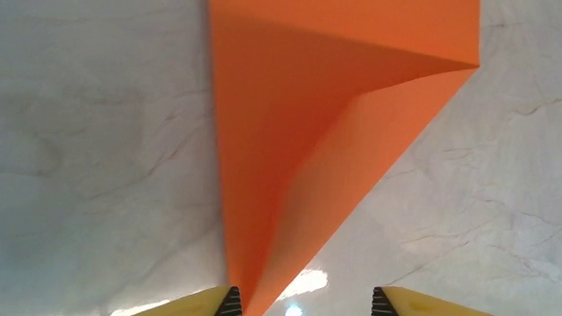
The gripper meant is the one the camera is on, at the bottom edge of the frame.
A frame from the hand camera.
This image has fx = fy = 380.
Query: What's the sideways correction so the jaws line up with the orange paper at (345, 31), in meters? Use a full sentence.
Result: The arm's lateral step to align the jaws with the orange paper at (345, 31) is 0.016 meters to the right.
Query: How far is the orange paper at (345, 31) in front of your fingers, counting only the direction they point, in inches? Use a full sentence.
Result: The along-axis distance from the fingertips to the orange paper at (345, 31) works out to 3.5 inches.
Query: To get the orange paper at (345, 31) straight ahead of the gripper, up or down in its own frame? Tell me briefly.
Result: The gripper should go up.
